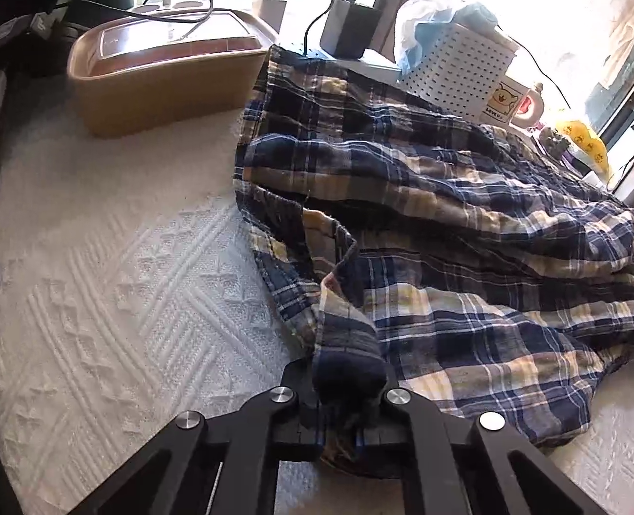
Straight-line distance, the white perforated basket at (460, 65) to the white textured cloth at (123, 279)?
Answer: 0.340 m or so.
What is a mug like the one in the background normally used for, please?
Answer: It is normally used for drinking hot or cold beverages.
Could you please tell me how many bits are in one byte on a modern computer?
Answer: Eight bits
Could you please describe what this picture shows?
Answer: A black gripper is holding the edge of a crumpled plaid cloth on a white textured surface, with a tan container, a white perforated basket and a mug in the background.
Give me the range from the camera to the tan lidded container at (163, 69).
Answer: About 0.142 m.
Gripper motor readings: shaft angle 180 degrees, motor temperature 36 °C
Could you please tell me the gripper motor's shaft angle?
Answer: 180 degrees
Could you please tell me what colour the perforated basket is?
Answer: White
